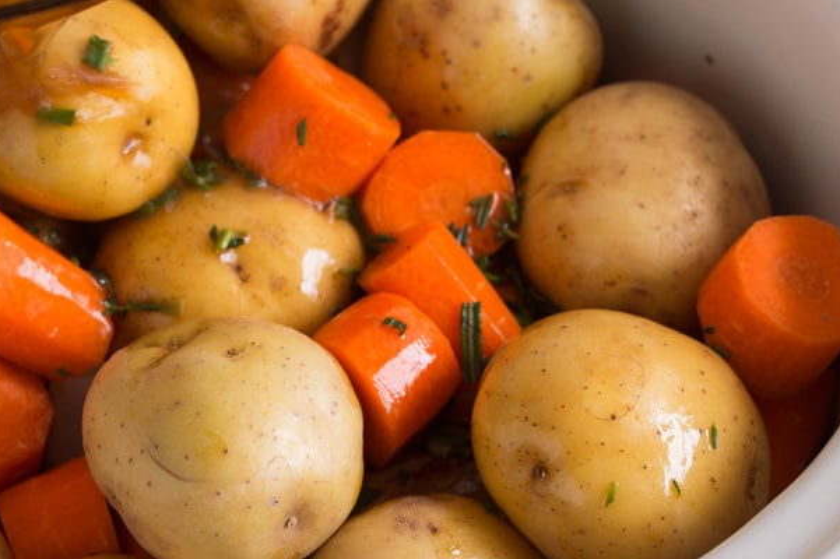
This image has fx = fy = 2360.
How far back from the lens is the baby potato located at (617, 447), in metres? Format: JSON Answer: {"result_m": 0.405}
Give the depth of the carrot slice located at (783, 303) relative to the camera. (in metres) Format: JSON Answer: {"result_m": 0.431}
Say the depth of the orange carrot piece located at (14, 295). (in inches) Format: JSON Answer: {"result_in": 17.2}
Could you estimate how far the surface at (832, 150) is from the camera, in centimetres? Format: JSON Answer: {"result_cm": 45.8}
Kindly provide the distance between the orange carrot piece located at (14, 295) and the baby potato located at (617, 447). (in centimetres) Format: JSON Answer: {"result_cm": 11.4}
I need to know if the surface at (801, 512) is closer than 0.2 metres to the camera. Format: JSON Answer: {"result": false}
